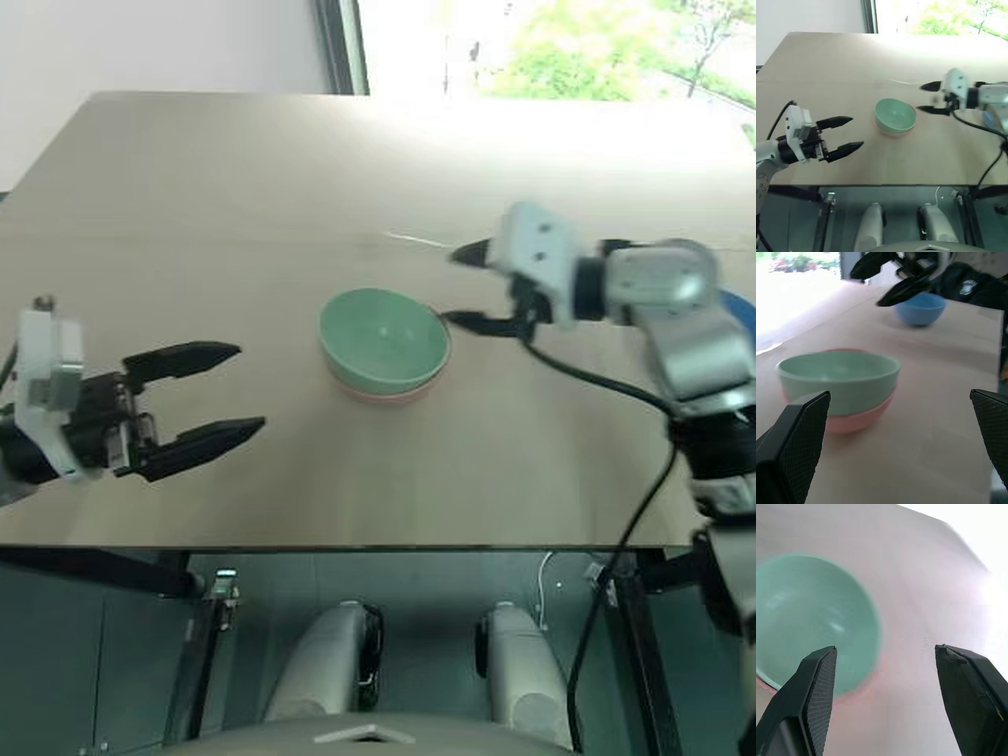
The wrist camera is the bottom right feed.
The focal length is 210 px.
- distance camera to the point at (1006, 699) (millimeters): 62
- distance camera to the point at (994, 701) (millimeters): 64
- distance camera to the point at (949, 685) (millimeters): 87
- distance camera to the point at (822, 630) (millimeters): 218
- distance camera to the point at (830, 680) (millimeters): 89
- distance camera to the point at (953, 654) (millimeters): 86
